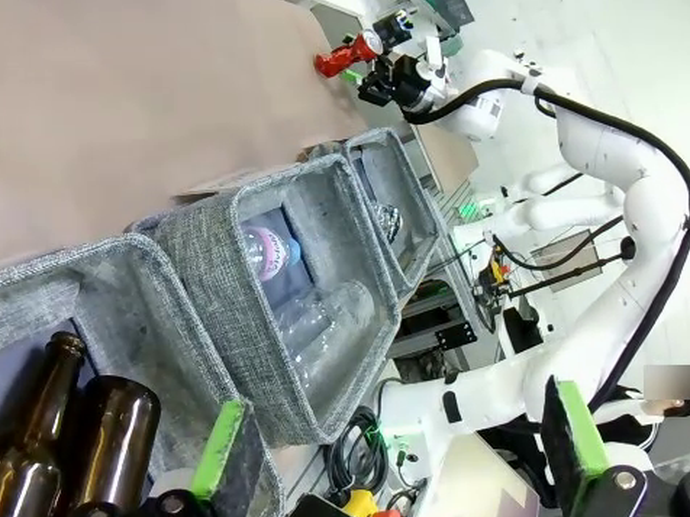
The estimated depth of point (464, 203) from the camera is 2.13 m.
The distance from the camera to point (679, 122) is 2.47 m.
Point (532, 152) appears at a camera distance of 2.74 m.
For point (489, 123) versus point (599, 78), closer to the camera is point (489, 123).
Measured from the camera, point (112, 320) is 0.34 m away.
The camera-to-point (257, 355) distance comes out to 0.38 m.
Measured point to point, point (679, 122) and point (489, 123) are 2.23 m apart.
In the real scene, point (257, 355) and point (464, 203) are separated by 1.86 m, point to point.
